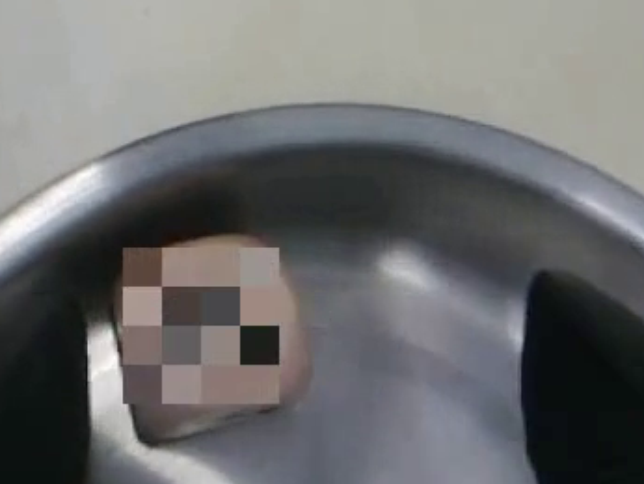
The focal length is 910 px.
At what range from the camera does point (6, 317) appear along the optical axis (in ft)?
0.351

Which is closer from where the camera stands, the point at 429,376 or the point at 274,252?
the point at 274,252

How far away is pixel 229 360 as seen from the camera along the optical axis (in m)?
0.156

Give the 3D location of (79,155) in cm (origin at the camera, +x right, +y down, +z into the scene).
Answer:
(-5.0, -1.8, 18.6)

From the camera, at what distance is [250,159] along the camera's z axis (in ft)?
0.514

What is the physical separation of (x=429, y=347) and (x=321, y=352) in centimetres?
2.3

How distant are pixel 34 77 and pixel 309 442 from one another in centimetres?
9.3

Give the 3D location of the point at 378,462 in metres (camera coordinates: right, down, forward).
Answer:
(0.011, 0.043, 0.187)

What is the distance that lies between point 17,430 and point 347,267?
0.103m

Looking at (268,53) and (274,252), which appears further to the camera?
(268,53)

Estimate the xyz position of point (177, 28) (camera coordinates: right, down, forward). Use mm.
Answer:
(-32, -47, 199)

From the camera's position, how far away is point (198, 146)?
5.92 inches

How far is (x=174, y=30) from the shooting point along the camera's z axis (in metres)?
0.199

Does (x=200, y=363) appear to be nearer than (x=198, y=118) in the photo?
Yes

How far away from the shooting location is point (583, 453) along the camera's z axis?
0.105m

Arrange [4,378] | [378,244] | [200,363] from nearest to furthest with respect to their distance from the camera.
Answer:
[4,378], [200,363], [378,244]

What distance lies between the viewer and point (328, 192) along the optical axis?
0.565ft

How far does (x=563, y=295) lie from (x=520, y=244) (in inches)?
2.71

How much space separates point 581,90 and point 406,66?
0.145ft

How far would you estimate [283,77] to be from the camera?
0.665 ft

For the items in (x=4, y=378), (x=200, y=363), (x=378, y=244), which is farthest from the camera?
(x=378, y=244)

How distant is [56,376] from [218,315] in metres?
0.053

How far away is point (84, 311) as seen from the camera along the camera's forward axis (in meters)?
0.165
